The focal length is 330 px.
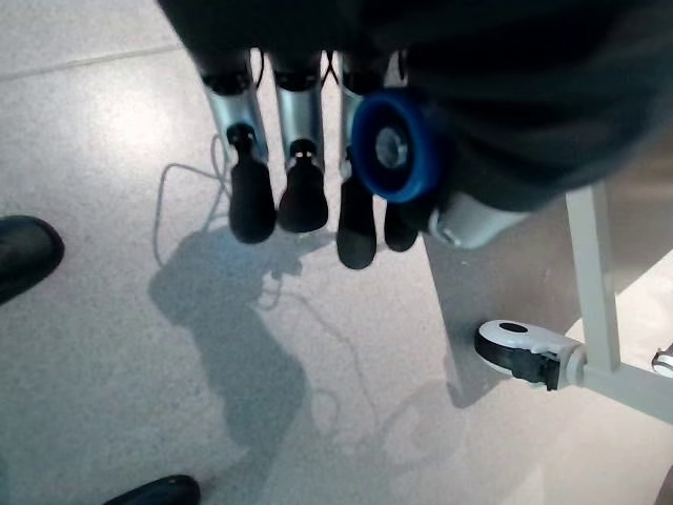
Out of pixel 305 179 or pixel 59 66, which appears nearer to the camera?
pixel 305 179

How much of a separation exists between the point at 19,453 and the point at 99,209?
263 millimetres

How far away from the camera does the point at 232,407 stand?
1.394 feet

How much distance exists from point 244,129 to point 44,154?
12.84 inches

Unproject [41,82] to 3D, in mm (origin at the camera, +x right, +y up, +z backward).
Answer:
(-281, 175, -303)

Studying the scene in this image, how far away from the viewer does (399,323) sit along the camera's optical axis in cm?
52.1

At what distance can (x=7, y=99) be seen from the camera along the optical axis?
294mm

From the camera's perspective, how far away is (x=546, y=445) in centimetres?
70.5

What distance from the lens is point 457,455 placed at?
59.9cm

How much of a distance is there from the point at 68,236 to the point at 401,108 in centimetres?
38.4

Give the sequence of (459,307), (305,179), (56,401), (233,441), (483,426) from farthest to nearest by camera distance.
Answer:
1. (483,426)
2. (459,307)
3. (233,441)
4. (56,401)
5. (305,179)

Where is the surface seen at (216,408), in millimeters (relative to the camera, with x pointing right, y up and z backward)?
(-161, -173, -415)

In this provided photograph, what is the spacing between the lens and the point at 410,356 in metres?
0.536

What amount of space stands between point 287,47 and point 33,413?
1.469ft

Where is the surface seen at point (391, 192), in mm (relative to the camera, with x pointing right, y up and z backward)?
(12, 20, -84)

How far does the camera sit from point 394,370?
1.724 ft

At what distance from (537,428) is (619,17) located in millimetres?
825

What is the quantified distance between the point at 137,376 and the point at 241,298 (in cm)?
13.9

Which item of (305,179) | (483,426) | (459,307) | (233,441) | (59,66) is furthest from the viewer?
(483,426)

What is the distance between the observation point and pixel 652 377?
40.7 centimetres

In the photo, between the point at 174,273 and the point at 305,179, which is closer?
the point at 305,179

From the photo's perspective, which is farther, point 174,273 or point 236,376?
point 236,376

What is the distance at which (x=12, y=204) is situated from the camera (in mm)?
306
